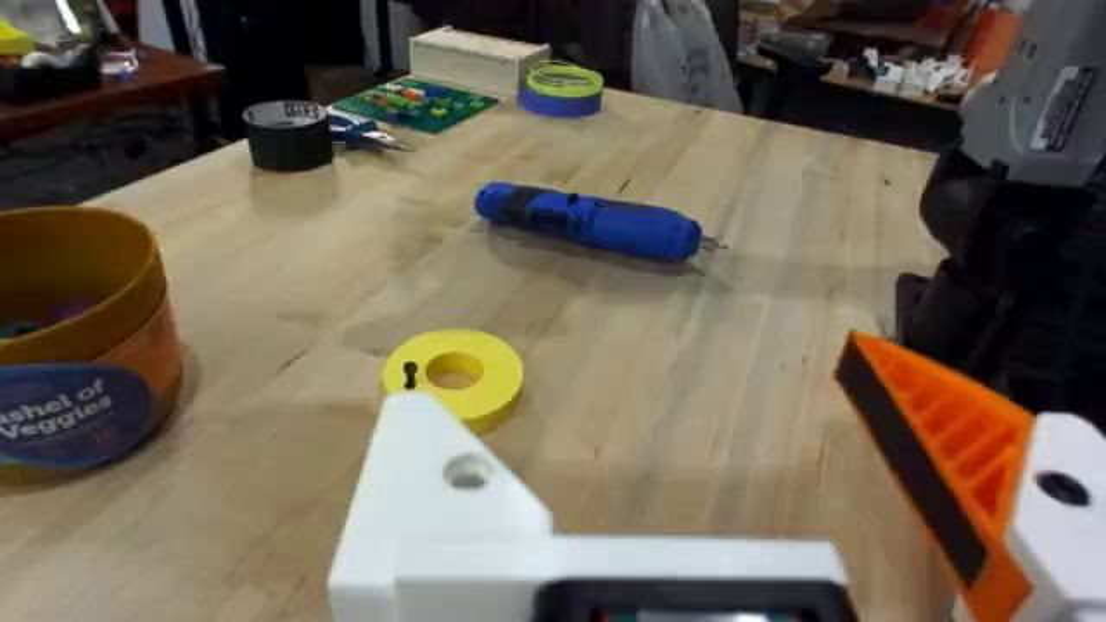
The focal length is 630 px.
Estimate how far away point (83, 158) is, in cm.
287.0
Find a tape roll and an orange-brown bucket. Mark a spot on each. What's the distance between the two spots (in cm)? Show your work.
Tape roll: pixel (455, 351), depth ≈ 42.0 cm
Orange-brown bucket: pixel (90, 348), depth ≈ 30.1 cm
Difference across the image ≈ 15.7 cm
Depth difference = 42.0 - 30.1 = 11.9 cm
Distance = sqrt(difference across the image^2 + depth difference^2) = sqrt(15.7^2 + 11.9^2) = 19.7 cm
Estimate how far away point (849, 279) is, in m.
0.56
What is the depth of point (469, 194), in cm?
65.1
